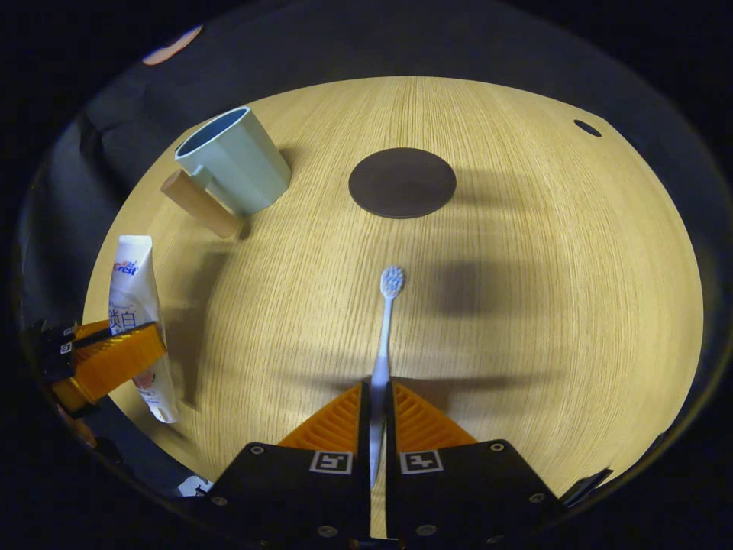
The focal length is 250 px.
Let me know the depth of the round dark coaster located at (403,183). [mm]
Maybe 187 mm.
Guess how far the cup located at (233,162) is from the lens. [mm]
Roughly 144 mm from the viewpoint.
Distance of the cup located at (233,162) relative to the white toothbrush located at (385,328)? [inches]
It's about 6.8 in.
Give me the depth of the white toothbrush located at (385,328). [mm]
It's roughly 146 mm from the lens.
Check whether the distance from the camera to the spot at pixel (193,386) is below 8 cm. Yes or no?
No
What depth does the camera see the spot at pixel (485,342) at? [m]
I'd estimate 0.132 m.
